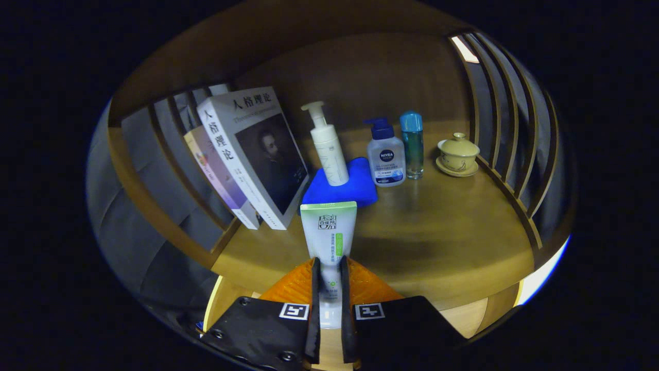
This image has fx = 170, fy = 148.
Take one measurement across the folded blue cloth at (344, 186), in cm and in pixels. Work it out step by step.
Actual size ≈ 13.3 cm
Edge pixels: (302, 199), (372, 179)
Size in pixels = √((372 - 302)² + (199 - 179)²) = 73 px
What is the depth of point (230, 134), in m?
0.180
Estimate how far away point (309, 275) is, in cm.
10.5
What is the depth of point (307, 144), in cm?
39.1
